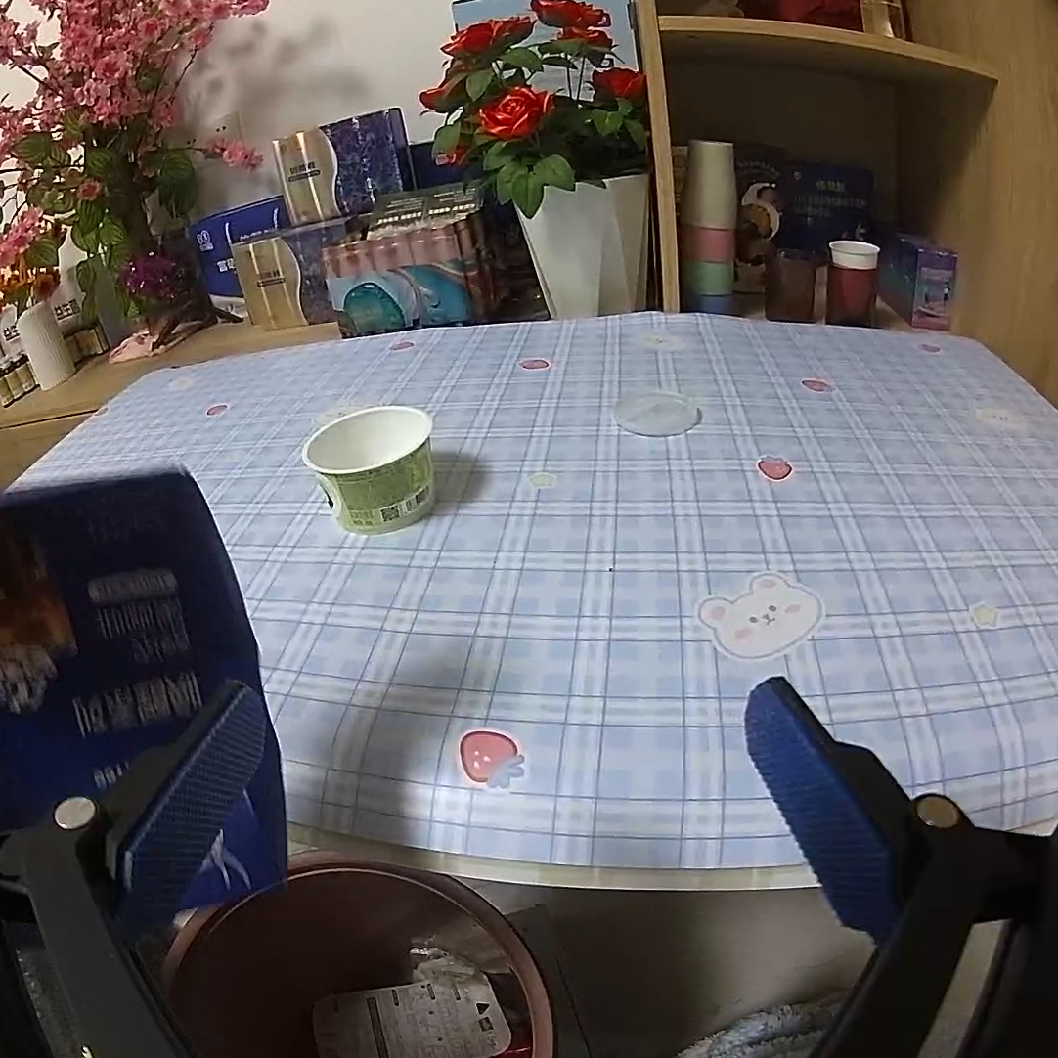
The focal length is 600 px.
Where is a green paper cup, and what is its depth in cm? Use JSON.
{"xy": [374, 470], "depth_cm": 34.7}
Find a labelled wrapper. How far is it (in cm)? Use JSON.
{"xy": [409, 1033], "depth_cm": 37.3}
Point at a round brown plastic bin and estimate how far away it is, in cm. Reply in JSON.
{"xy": [360, 1008], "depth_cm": 40.1}
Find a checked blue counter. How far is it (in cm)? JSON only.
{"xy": [702, 529], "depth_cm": 34.5}
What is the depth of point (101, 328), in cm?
113.9
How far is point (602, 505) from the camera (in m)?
0.376
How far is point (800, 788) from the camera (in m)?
0.084
